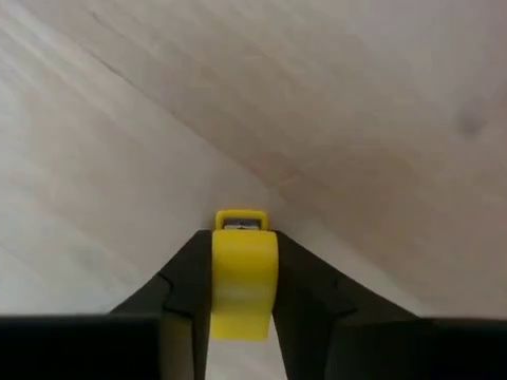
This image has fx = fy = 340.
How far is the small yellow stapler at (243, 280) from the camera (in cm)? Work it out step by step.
True size ≈ 3.6 cm
Edges: (243, 339), (245, 209)
Size in the image = sqrt((245 - 243)^2 + (339 - 209)^2) = 130 px
Distance from the camera = focal length * true size / size in the image = 340 * 3.6 / 130 = 9.4 cm
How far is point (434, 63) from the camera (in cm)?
9.3
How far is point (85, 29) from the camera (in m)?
0.094
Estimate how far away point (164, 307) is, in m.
0.060
